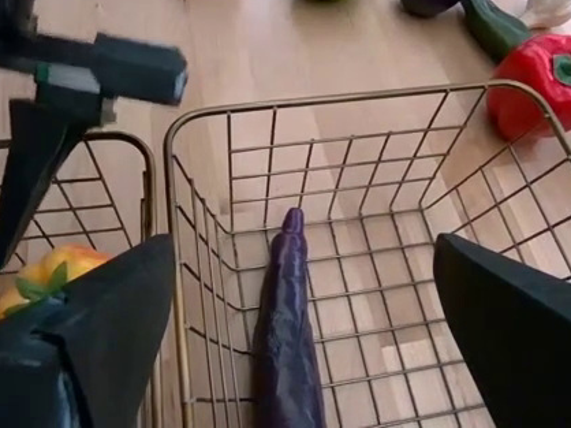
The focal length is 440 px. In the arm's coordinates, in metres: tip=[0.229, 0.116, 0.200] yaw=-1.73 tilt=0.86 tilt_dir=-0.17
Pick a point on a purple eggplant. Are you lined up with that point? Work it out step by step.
Purple eggplant: at (284, 312)
Where the gripper would land if it went straight down: (285, 351)
Gap right in the image ~ 0.000 m
Gap up in the image ~ 0.023 m
Image right, in the arm's axes = (cos(yaw), sin(yaw)) = (cos(-1.73), sin(-1.73)) = (-0.159, -0.987)
Image up, in the arm's axes = (-sin(yaw), cos(yaw)) = (0.987, -0.159)
Move = gap right * image right + gap up * image up = 0.000 * (-0.159, -0.987) + 0.023 * (0.987, -0.159) = (0.023, -0.004) m
New position = tip + move = (0.229, 0.116) + (0.023, -0.004) = (0.252, 0.112) m
Distance to move = sqrt(0.023**2 + (-0.004)**2) = 0.023 m
Lined up (within 0.02 m)? 0.023 >= 0.02, so no
